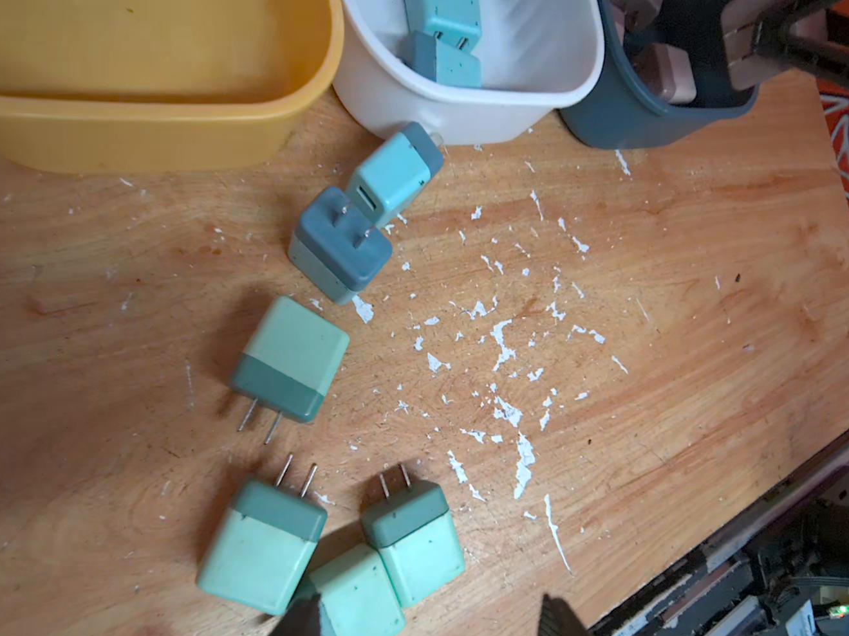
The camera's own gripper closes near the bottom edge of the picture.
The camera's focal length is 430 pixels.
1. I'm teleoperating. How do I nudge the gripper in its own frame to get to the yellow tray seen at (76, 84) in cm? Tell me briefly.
Estimate: 16 centimetres left, 11 centimetres up and 17 centimetres forward.
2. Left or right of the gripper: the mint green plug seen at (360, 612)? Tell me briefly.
Left.
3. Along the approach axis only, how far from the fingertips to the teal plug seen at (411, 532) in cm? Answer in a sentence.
The teal plug seen at (411, 532) is 10 centimetres ahead.
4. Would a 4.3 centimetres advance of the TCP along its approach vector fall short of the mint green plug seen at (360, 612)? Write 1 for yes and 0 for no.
1
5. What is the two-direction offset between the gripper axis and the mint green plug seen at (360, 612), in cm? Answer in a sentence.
To line the gripper up with the mint green plug seen at (360, 612) in its own frame, it should move 3 centimetres left and 9 centimetres down.
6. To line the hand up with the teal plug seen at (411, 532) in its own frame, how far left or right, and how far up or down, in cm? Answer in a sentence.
The sideways and vertical offset from the gripper's axis to the teal plug seen at (411, 532) is 1 centimetre left and 7 centimetres down.
